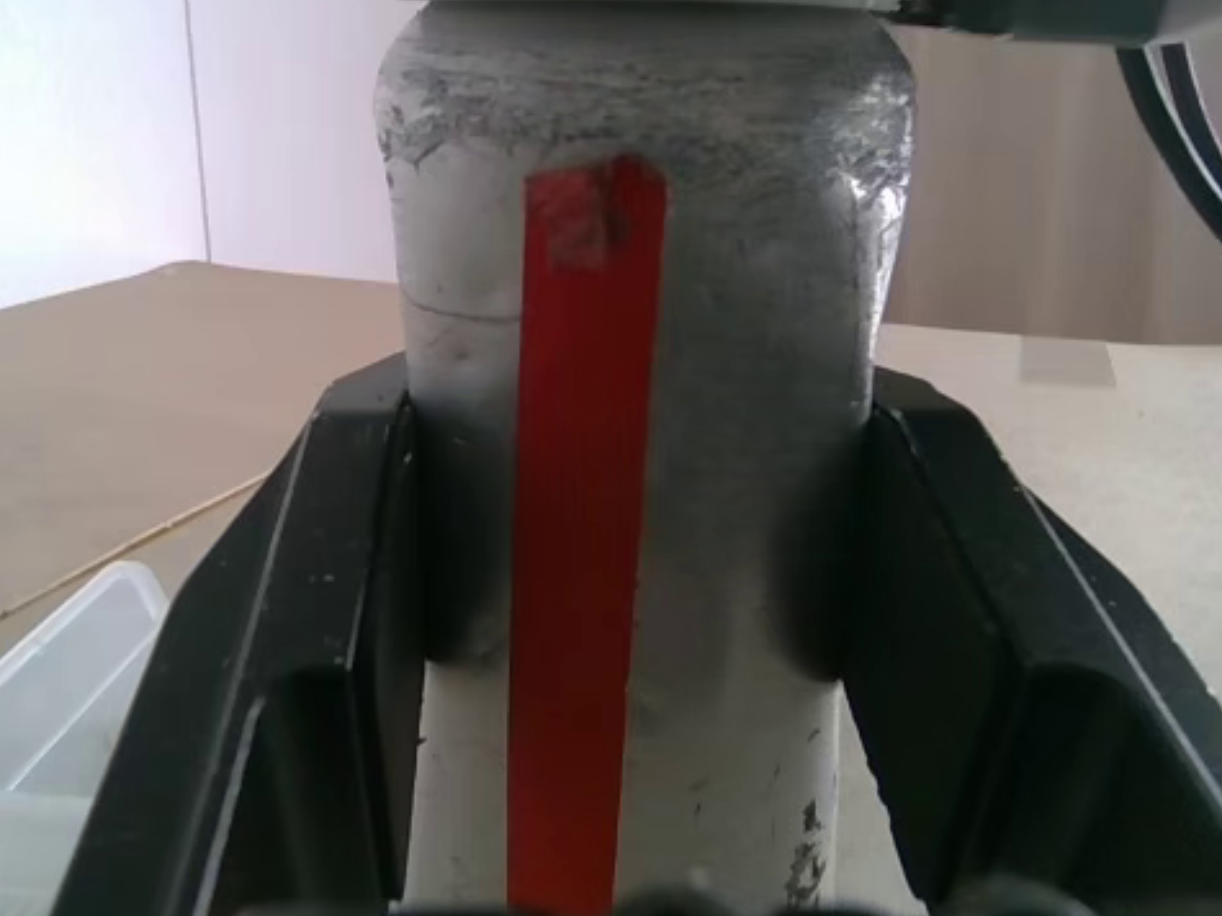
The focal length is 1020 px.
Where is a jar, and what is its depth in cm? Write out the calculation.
Location: (636, 479)
Edge pixels: (411, 384), (871, 369)
Size in pixels = sqrt((871 - 411)**2 + (384 - 369)**2) = 460 px
Physical size ~ 3.5 cm
Distance = focal length * physical size / size in pixels = 1020 * 3.5 / 460 = 7.8 cm
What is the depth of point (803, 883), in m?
0.090
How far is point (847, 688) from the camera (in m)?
0.084
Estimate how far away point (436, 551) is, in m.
0.082
